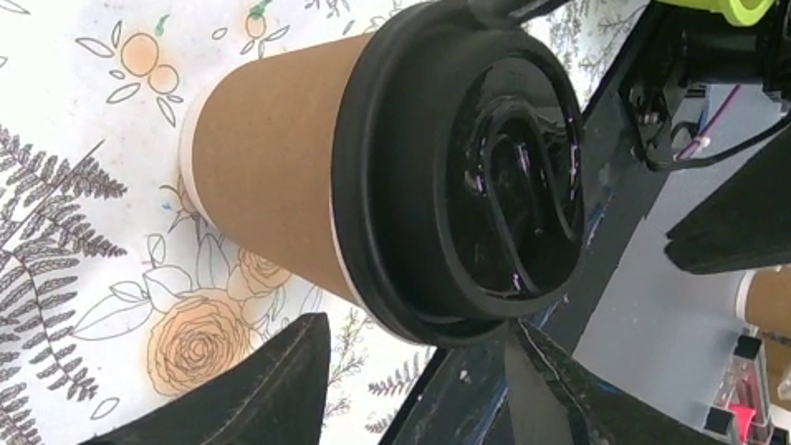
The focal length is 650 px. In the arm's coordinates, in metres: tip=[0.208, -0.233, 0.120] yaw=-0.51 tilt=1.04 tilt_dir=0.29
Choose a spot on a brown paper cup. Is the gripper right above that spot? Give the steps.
Brown paper cup: at (257, 139)
Spot straight below the gripper: (410, 330)
Error right in the picture ≈ -0.007 m
Error up in the picture ≈ 0.043 m
Picture right, in the arm's axes = (cos(yaw), sin(yaw)) = (cos(-0.51), sin(-0.51)) = (0.873, -0.488)
Picture up, in the arm's axes = (-sin(yaw), cos(yaw)) = (0.488, 0.873)
Move = error right * picture right + error up * picture up = -0.007 * (0.873, -0.488) + 0.043 * (0.488, 0.873) = (0.015, 0.041) m
Target = tip + move = (0.208, -0.233) + (0.015, 0.041) = (0.223, -0.192) m
Length of the move = sqrt(0.015^2 + 0.041^2) = 0.044 m
Lined up (within 0.02 m)? 0.044 >= 0.02, so no
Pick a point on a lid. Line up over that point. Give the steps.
Lid: at (455, 148)
Spot straight below the gripper: (410, 330)
Error right in the picture ≈ 0.005 m
Error up in the picture ≈ 0.042 m
Picture right, in the arm's axes = (cos(yaw), sin(yaw)) = (cos(-0.51), sin(-0.51)) = (0.873, -0.488)
Picture up, in the arm's axes = (-sin(yaw), cos(yaw)) = (0.488, 0.873)
Move = error right * picture right + error up * picture up = 0.005 * (0.873, -0.488) + 0.042 * (0.488, 0.873) = (0.025, 0.034) m
Target = tip + move = (0.208, -0.233) + (0.025, 0.034) = (0.233, -0.199) m
Length of the move = sqrt(0.025^2 + 0.034^2) = 0.042 m
Lined up before moving (within 0.02 m)? 0.042 >= 0.02, so no
